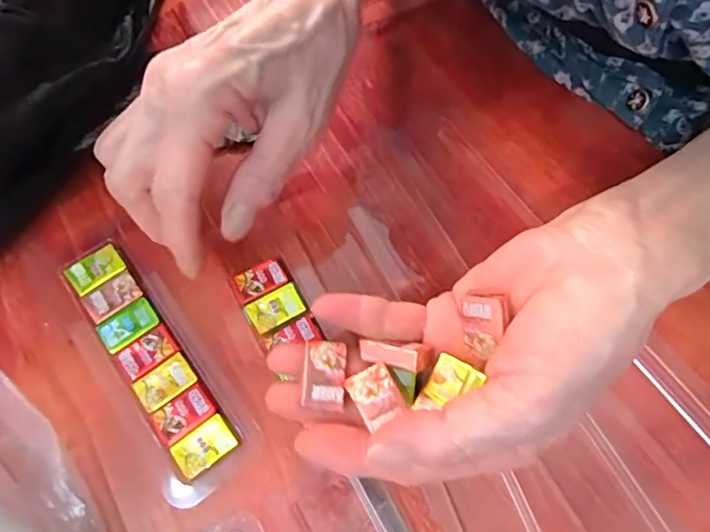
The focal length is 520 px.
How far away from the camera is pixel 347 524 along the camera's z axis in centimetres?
22.1

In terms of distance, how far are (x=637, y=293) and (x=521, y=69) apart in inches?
7.85

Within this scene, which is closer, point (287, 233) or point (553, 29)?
point (287, 233)

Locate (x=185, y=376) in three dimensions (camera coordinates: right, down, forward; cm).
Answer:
(-7.7, 5.0, 23.5)

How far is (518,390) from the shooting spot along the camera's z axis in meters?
0.156

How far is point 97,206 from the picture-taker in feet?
0.903

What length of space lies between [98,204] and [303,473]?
0.176 m

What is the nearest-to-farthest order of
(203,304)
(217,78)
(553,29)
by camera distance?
(217,78) → (203,304) → (553,29)

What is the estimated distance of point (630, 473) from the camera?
22.8 centimetres

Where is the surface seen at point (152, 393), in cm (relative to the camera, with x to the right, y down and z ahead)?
(-9.1, 5.7, 23.2)

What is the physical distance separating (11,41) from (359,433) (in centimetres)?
19.3

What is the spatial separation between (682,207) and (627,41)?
9.7 centimetres

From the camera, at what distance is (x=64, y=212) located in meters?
0.272

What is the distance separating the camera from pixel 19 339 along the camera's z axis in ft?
0.811

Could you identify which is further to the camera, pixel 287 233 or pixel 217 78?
pixel 287 233

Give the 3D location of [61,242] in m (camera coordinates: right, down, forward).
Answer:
(-0.149, -0.012, 0.263)

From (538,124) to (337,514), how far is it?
0.233 meters

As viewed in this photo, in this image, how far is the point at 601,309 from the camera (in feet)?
0.524

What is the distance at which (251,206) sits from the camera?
0.215m

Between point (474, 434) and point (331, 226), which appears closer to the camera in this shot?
point (474, 434)

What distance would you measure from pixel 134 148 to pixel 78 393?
12.0cm

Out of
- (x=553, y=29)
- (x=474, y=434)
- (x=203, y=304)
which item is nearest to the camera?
(x=474, y=434)

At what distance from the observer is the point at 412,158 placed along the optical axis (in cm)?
28.7
